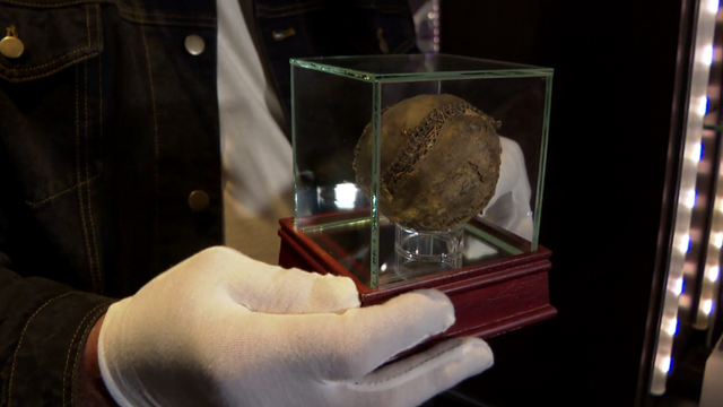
The distance from the camera to the red wooden base @ (x=464, y=286) is 44.6 centimeters.
The real width of the aged baseball is roughly 7.3 centimeters.
Physically, the red wooden base @ (x=464, y=286) is about 14.7 centimeters in length.
The maximum extent of the display case lid is roughly 14.0 centimeters.
